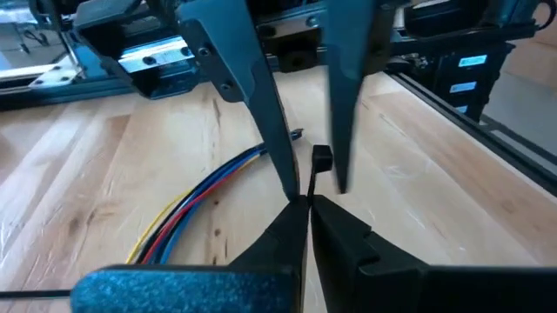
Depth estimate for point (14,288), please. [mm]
160 millimetres
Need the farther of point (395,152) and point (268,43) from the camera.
point (395,152)
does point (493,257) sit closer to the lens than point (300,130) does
yes
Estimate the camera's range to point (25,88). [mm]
345 millimetres
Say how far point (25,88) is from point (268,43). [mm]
374 millimetres
